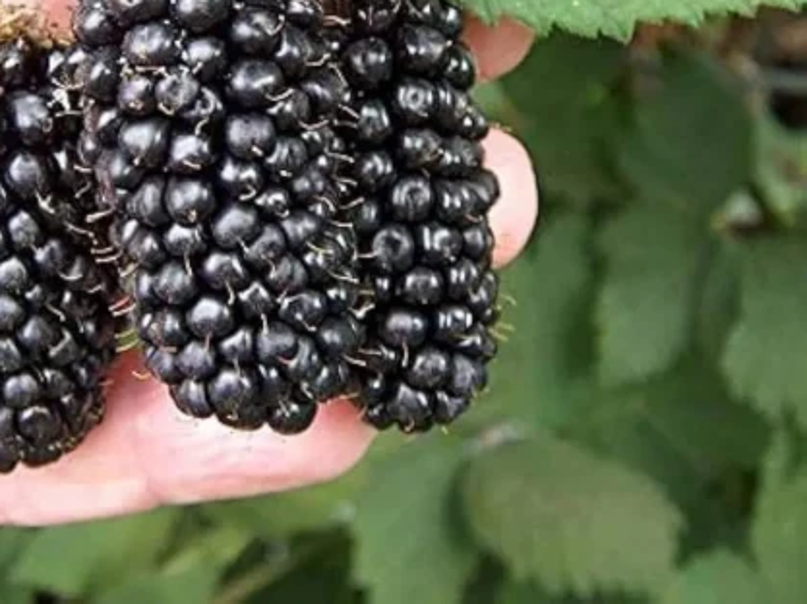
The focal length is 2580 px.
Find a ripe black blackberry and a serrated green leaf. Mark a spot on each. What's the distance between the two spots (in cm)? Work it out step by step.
Ripe black blackberry: at (223, 171), depth ~ 27.8 cm
Serrated green leaf: at (569, 517), depth ~ 40.6 cm
Difference across the image ~ 8.0 cm
Depth difference = 40.6 - 27.8 = 12.8 cm
Straight-line distance = sqrt(difference across the image**2 + depth difference**2) = sqrt(8.0**2 + 12.8**2) = 15.1 cm
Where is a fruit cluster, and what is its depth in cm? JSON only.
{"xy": [221, 113], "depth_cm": 27.7}
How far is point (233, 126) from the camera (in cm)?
27.7
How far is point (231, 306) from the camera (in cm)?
27.9
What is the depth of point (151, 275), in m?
0.281
